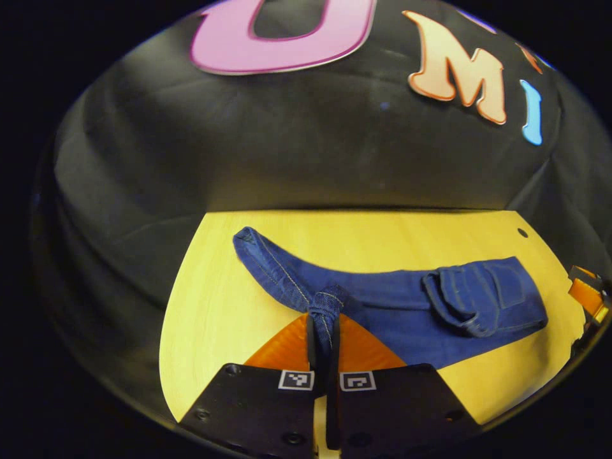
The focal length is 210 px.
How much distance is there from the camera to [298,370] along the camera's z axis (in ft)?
0.24

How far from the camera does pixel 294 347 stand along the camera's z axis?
0.306ft

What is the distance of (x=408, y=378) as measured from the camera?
0.171ft

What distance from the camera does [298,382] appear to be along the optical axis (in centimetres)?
5.8

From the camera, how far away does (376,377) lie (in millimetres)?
58

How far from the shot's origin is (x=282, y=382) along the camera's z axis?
2.29 inches

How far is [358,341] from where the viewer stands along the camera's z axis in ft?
0.32
